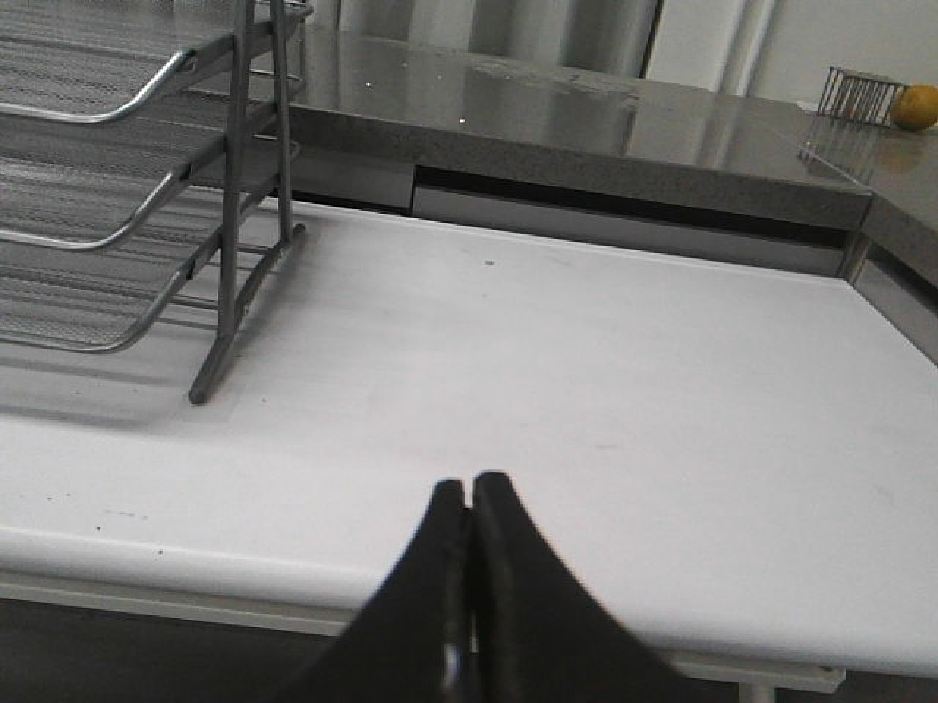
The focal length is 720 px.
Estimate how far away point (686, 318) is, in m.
0.622
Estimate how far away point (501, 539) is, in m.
0.090
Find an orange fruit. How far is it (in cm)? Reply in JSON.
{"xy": [913, 110], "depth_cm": 109.1}
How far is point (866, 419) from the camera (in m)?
0.519
